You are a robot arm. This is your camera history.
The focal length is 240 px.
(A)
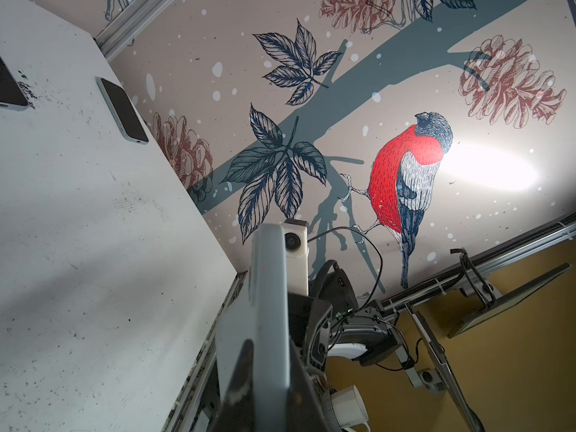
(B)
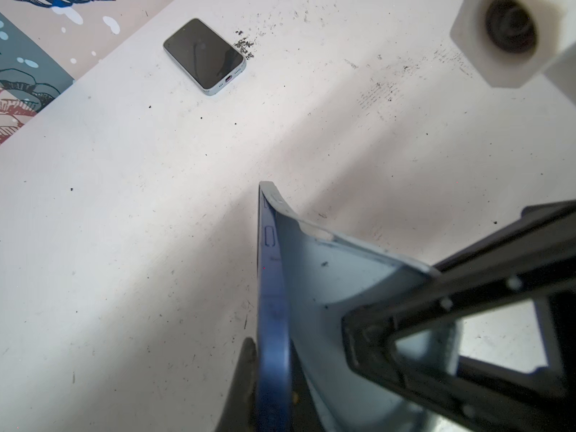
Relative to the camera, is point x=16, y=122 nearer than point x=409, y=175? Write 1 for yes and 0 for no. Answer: 0
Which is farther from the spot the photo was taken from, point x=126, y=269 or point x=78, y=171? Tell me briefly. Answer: Point x=78, y=171.
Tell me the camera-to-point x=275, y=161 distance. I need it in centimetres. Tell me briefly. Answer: Looks like 28.0cm.
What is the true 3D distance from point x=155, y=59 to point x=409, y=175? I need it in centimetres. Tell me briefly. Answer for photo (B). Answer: approx 41.8cm
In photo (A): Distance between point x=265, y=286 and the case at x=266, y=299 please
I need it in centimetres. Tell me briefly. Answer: Close to 0.4cm.
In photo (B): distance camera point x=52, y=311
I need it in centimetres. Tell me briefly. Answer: Its depth is about 25.9cm.
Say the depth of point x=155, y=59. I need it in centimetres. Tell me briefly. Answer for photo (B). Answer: Looks like 38.1cm.
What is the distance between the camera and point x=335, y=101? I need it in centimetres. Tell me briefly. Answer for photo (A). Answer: That's 62.7cm.
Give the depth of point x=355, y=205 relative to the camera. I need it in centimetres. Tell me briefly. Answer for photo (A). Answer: That's 69.4cm.
